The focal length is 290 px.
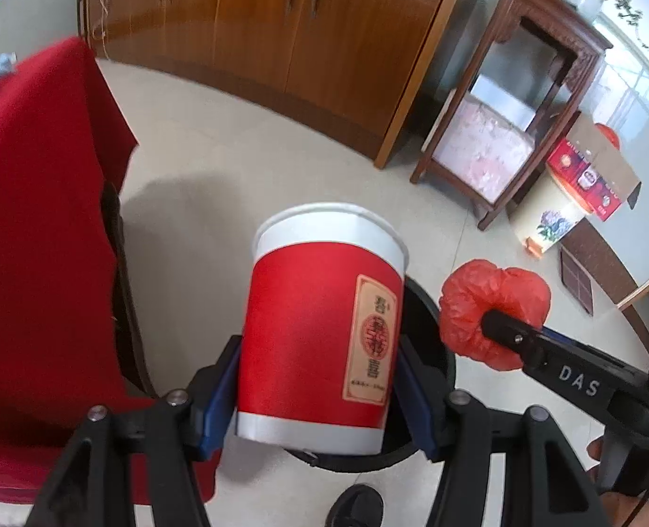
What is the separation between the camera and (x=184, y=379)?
42.9cm

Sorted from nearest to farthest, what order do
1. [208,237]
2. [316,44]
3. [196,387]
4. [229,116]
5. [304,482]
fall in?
[196,387] → [304,482] → [208,237] → [316,44] → [229,116]

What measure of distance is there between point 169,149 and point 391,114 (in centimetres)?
68.0

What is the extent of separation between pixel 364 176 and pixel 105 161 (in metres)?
0.708

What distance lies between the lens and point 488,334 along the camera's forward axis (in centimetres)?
15.0

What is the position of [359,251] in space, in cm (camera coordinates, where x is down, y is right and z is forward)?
(-0.4, 1.1, 9.3)

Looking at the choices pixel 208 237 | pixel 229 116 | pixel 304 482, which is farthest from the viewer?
pixel 229 116

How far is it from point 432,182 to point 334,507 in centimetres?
97.4

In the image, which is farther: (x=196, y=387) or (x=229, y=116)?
(x=229, y=116)

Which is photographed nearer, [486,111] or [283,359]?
[283,359]

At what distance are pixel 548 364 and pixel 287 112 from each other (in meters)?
1.052

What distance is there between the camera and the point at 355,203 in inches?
30.41

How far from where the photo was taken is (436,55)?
59.7 centimetres

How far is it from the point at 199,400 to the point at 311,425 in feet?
0.109

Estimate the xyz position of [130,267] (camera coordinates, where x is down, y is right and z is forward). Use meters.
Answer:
(0.008, -0.413, 0.512)

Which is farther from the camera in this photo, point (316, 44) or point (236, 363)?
point (316, 44)

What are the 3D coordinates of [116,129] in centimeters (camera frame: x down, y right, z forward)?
(-25.7, -39.2, 39.5)

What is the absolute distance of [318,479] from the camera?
38.7 centimetres

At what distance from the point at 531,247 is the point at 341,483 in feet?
3.159

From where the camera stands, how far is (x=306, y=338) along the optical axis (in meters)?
0.081

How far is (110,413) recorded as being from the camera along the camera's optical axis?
5.9 cm

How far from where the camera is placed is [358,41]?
62.5 cm

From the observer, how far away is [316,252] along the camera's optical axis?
9.1cm
